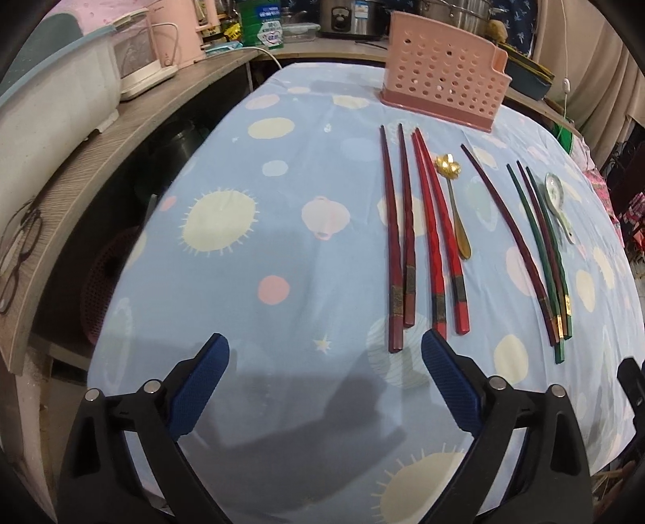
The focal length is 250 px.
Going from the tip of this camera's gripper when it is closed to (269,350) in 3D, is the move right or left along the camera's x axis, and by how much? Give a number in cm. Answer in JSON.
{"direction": "left", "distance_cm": 3.0}

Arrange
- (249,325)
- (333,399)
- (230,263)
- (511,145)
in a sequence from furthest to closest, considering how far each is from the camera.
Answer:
(511,145) → (230,263) → (249,325) → (333,399)

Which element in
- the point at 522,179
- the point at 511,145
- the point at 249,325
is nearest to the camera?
the point at 249,325

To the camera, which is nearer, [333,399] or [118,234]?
[333,399]

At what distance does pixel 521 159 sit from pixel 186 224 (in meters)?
0.41

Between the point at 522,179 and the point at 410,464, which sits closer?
the point at 410,464

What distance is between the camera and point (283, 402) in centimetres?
11.6

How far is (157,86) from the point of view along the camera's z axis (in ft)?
1.11

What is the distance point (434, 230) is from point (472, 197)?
0.07 m

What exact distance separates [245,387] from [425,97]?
14.96 inches

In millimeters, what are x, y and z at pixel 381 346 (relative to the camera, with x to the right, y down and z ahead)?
(33, 48, 133)

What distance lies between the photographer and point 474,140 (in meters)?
0.25

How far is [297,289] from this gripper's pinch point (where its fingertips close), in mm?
30

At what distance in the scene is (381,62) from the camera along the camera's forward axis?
468 millimetres

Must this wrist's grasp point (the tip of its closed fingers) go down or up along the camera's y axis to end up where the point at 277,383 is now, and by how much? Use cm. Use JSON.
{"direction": "down", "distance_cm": 3.1}

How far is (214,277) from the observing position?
0.502ft

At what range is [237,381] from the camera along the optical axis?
12.1 cm

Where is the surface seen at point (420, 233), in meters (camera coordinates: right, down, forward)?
(0.072, -0.021, 0.174)

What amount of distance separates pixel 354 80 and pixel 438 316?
16.02 inches

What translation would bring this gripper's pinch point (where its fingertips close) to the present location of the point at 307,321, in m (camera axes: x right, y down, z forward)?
(-0.009, 0.000, 0.009)

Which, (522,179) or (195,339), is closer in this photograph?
(195,339)

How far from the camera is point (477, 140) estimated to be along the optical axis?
25.4 centimetres

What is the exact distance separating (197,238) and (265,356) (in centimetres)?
10.3

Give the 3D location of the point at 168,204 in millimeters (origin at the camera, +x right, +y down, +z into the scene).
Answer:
(-141, -52, 191)

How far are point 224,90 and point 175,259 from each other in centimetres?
57.9

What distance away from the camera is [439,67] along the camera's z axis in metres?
0.22

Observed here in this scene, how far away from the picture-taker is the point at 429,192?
19.5 cm
